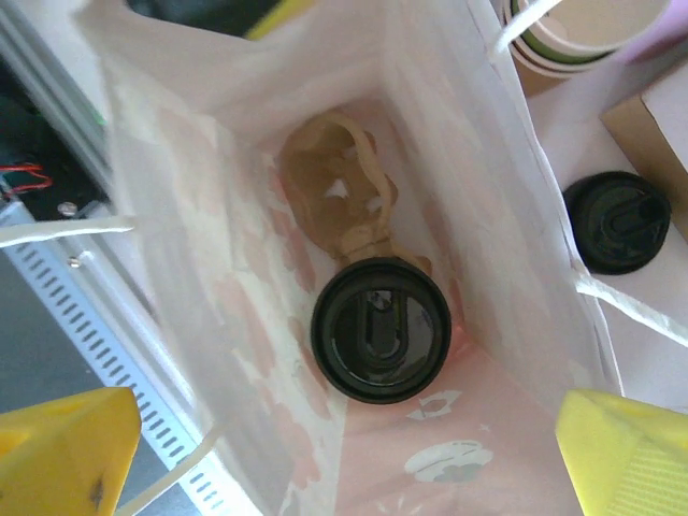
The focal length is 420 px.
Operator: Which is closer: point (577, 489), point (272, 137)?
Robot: Point (577, 489).
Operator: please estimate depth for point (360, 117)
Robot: About 341 mm.
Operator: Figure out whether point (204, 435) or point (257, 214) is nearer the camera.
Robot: Point (204, 435).
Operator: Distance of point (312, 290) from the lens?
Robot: About 348 mm.
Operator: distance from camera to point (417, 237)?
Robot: About 368 mm.
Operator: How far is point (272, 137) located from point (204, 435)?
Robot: About 244 mm.
